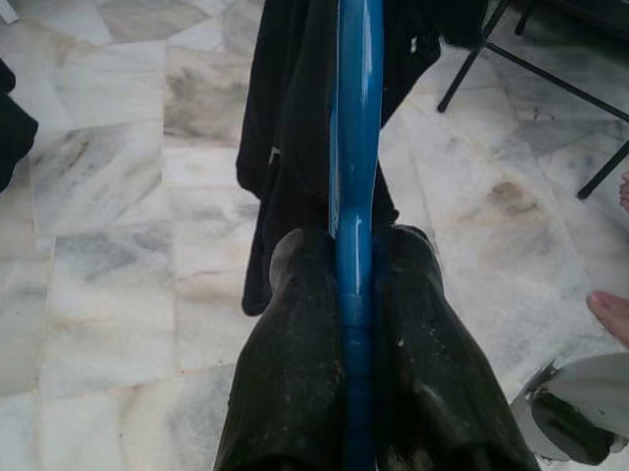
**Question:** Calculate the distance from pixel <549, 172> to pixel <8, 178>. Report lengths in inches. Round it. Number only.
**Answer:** 50

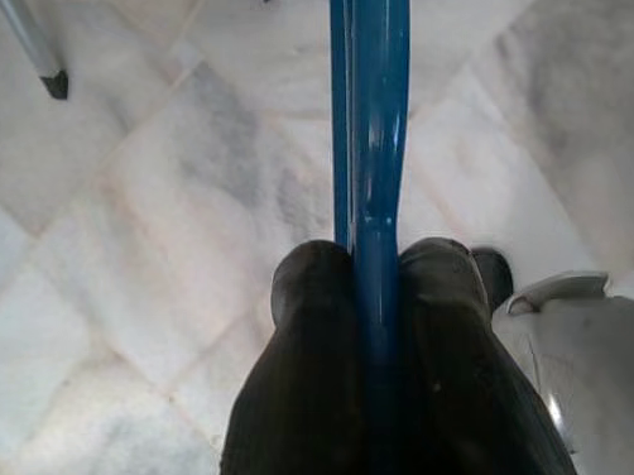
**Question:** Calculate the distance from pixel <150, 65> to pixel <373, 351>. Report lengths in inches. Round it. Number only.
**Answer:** 25

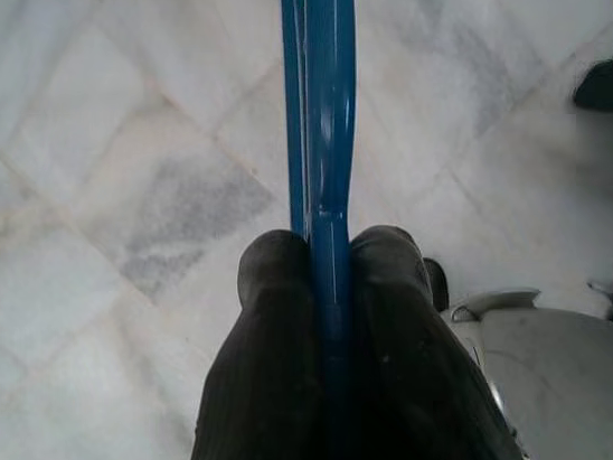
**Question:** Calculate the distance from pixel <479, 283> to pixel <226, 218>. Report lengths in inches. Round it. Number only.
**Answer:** 14

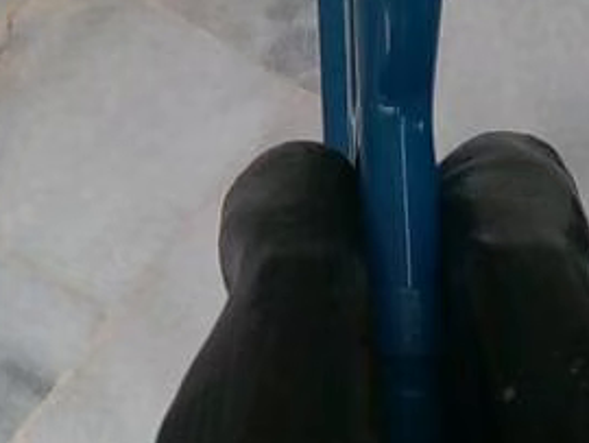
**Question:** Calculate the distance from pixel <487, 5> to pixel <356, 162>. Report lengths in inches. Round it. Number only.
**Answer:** 23

